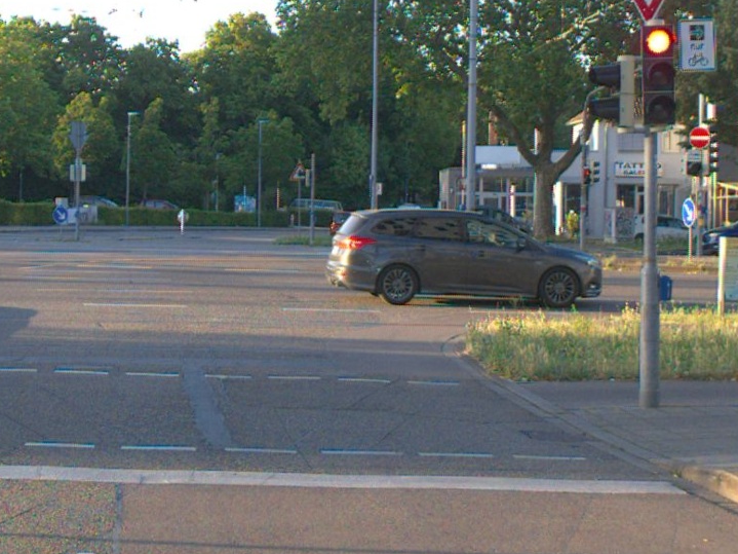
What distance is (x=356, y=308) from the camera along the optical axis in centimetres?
2564

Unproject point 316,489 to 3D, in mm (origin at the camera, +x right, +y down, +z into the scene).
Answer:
(-305, 1170, 9656)

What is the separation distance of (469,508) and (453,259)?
1776 cm

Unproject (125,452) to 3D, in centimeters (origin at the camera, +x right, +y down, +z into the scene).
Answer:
(-161, 111, 1095)

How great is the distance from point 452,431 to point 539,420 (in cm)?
115

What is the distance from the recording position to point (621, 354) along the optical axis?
705 inches

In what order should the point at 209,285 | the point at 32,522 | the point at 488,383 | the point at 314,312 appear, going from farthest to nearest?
1. the point at 209,285
2. the point at 314,312
3. the point at 488,383
4. the point at 32,522

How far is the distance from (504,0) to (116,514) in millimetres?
66034

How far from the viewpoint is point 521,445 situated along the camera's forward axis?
12133 millimetres

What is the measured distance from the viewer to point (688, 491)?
33.6ft

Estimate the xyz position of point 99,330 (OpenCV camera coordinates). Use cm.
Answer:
(-337, 64, 2057)

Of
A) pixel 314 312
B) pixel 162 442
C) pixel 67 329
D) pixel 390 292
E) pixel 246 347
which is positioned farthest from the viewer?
pixel 390 292

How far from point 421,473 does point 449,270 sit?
1660cm

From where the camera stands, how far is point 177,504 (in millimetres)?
9133

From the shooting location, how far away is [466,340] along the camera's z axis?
20.6 metres

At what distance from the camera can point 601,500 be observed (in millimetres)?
9755

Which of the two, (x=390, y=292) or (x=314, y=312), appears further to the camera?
(x=390, y=292)

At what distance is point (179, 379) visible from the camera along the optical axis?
15.3 m

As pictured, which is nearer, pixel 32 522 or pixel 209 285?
pixel 32 522

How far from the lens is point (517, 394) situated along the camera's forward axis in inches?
612

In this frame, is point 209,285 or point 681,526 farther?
point 209,285

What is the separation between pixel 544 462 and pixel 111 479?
3095mm

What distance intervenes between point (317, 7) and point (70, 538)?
59.7m
